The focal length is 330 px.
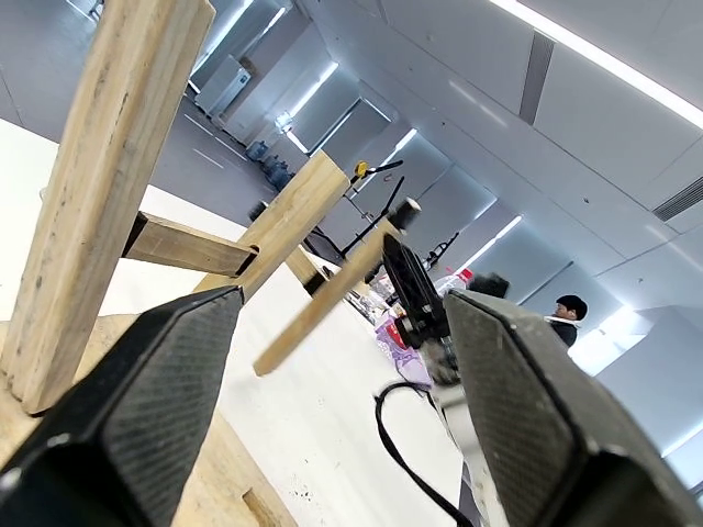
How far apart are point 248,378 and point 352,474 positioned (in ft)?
0.574

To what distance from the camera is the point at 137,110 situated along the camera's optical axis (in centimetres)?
13.1

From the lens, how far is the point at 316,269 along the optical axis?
355 millimetres

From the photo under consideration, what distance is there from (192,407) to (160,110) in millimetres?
126

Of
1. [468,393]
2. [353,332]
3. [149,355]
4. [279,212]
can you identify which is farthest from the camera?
[353,332]

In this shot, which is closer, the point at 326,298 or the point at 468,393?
the point at 468,393

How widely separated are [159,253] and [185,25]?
0.368 feet

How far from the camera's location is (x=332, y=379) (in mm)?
549

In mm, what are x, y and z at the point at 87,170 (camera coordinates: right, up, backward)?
(-110, 46, -138)

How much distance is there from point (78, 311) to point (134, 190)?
0.068 meters

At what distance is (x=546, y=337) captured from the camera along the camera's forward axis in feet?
0.210

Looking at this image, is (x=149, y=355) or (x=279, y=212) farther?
(x=279, y=212)

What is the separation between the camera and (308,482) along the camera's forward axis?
339mm

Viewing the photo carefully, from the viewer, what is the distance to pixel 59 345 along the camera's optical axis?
0.165 meters

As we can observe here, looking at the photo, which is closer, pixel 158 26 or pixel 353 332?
pixel 158 26

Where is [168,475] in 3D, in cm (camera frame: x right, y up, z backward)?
(-3.5, -3.7, -6.3)

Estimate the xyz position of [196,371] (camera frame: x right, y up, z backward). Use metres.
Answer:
(-0.034, -0.020, -0.074)

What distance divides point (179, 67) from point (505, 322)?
15.1 centimetres

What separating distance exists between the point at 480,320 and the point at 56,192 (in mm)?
180

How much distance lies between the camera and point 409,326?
1.000ft

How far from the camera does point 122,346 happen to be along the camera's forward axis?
0.200 feet

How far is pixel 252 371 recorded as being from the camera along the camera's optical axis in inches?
15.56

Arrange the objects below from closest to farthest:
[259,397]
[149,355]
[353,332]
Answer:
[149,355], [259,397], [353,332]
